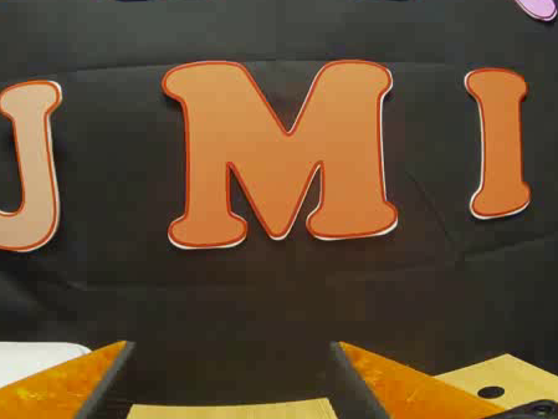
<question>How far off is pixel x=363, y=235 from whoever took this picture, in millimetres?</question>
<answer>About 672 millimetres.</answer>
<question>What is the distance between pixel x=363, y=235 and pixel x=316, y=36, measured point to point, in millimetres?</question>
<answer>I get 399 millimetres.</answer>
<question>Find the distance between pixel x=383, y=82 and the camera. [millimetres]</question>
<answer>638 millimetres or so.</answer>
